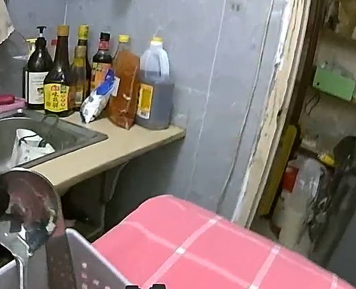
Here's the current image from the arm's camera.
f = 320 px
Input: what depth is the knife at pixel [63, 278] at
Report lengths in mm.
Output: 178
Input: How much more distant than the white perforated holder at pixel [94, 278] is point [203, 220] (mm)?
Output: 301
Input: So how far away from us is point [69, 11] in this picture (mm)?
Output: 1032
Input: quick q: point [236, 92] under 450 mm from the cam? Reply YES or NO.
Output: NO.
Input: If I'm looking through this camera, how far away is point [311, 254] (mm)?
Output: 1565
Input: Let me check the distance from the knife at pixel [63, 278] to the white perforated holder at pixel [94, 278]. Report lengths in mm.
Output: 20
